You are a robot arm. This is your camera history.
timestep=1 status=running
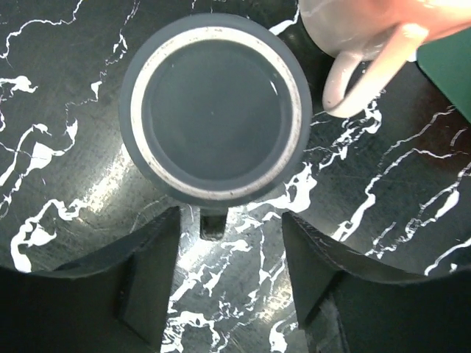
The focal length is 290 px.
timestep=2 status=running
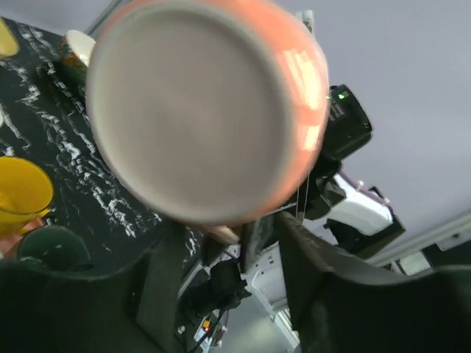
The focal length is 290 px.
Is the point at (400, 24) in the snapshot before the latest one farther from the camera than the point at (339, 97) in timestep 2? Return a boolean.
false
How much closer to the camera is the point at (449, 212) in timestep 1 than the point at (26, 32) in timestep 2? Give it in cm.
43.9 centimeters
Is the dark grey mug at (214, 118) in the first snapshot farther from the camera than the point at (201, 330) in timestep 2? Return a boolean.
false
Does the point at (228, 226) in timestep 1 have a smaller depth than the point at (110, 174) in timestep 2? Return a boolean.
true
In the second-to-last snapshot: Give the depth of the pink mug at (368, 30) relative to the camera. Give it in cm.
14.2 centimeters
